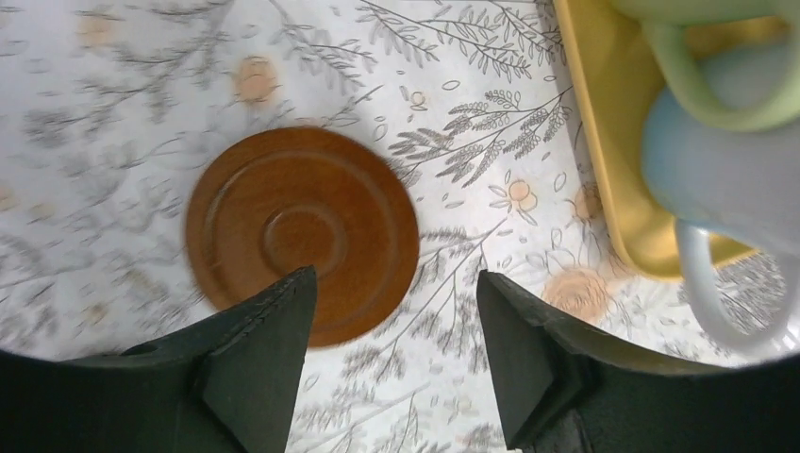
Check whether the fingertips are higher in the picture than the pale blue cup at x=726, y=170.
no

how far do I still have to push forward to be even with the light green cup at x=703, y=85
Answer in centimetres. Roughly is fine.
around 6 centimetres

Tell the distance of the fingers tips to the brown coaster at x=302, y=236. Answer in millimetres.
around 65 millimetres

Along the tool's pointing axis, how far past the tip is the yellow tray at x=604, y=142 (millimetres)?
around 79 millimetres

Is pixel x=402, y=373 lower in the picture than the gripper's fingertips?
yes

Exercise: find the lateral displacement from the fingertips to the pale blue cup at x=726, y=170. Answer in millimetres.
126 millimetres right

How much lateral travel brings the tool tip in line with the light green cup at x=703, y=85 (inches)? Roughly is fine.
5 inches right

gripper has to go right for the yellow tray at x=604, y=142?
yes

